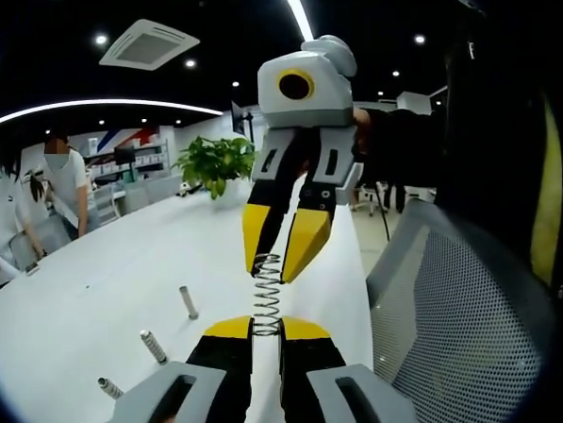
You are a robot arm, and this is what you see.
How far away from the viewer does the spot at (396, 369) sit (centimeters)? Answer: 14.7
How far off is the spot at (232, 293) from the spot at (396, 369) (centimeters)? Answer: 28.1
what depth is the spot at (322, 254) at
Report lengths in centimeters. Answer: 42.7
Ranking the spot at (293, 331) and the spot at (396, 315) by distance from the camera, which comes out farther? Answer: spot at (396, 315)
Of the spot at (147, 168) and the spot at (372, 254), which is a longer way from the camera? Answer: spot at (147, 168)
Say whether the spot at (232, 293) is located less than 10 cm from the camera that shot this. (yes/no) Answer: no
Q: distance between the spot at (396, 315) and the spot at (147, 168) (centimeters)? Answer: 661.0
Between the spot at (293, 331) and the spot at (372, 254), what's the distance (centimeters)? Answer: 203.8
